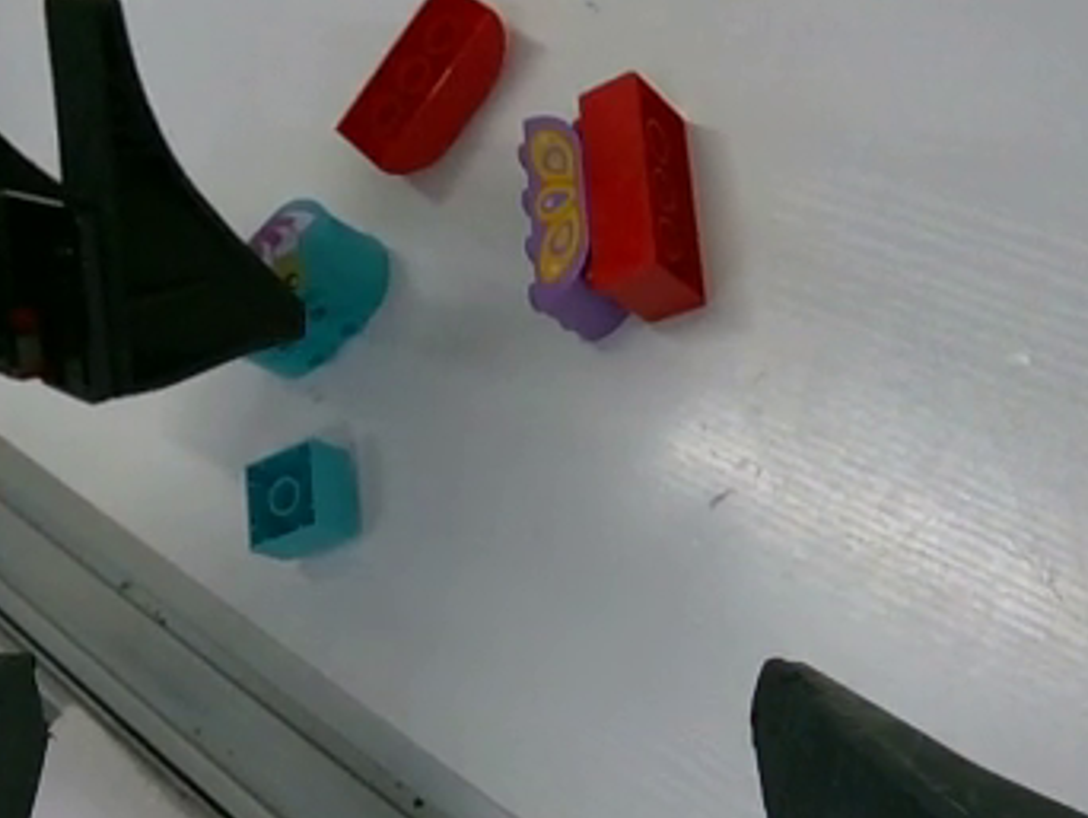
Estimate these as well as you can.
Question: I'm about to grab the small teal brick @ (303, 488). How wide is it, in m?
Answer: Roughly 0.039 metres

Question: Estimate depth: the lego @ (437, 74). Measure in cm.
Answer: Roughly 41.8 centimetres

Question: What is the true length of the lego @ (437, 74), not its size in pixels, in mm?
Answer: Roughly 63 millimetres

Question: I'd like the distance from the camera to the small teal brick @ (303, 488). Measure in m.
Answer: Roughly 0.416 metres

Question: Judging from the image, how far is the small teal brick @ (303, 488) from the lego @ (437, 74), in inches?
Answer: Roughly 5.7 inches

